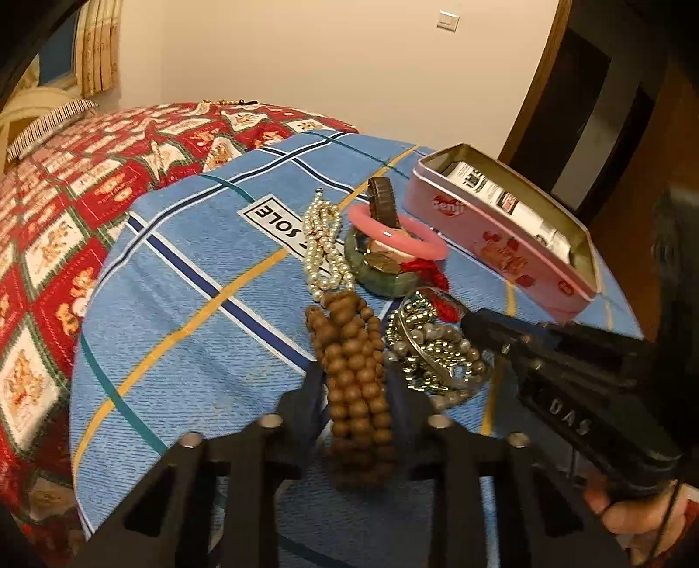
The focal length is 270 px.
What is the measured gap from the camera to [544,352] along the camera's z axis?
8.9cm

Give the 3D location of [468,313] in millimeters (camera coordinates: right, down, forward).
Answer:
(68, 7, 147)

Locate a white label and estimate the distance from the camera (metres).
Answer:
(279, 223), 0.182 metres

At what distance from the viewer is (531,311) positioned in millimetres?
185

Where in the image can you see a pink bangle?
(403, 239)

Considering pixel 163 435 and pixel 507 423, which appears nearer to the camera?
pixel 163 435

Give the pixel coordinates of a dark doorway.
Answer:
(589,96)

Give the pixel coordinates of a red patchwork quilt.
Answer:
[52,209]

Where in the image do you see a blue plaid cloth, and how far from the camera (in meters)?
[188, 271], 0.130 meters

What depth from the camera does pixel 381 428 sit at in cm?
9.6

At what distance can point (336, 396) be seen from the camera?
10.4 centimetres

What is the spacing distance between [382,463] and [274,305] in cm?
9.3

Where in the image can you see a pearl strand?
(325, 244)

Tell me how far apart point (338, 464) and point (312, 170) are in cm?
23.7

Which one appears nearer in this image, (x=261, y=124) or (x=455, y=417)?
(x=455, y=417)

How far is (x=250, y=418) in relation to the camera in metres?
0.10

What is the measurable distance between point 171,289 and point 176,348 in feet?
0.12

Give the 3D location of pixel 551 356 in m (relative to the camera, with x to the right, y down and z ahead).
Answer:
(0.079, 0.022, 0.084)

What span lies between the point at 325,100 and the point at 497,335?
4.767 feet

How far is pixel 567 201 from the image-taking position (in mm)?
2161

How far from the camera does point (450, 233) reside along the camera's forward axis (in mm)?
217

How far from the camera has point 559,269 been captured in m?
0.17

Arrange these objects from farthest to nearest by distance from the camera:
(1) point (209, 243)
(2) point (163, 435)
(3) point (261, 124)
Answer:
(3) point (261, 124) > (1) point (209, 243) > (2) point (163, 435)
